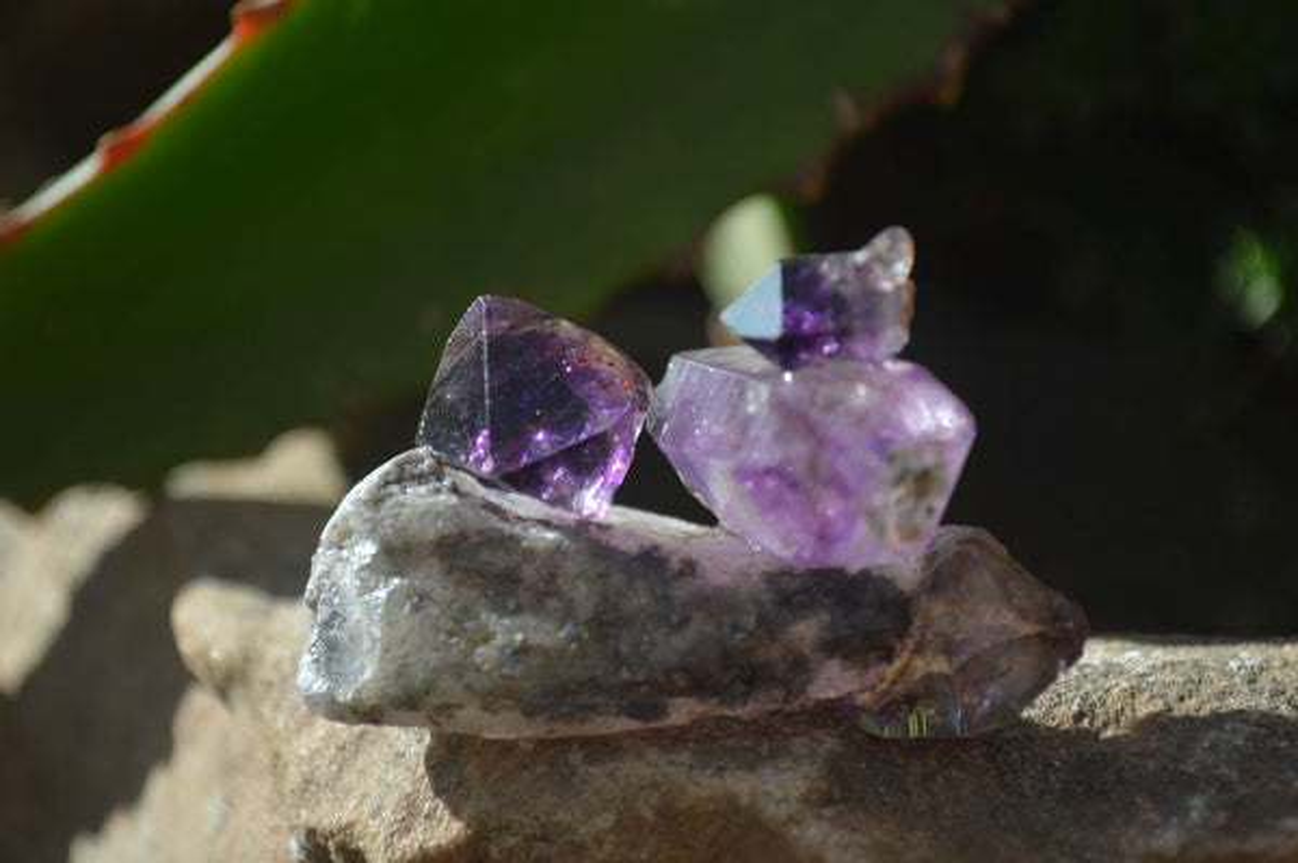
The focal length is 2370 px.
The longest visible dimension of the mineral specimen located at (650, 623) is 59mm.
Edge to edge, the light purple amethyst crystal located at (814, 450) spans 15mm.
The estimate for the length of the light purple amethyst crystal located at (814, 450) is 23mm.
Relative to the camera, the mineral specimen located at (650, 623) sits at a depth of 180mm.
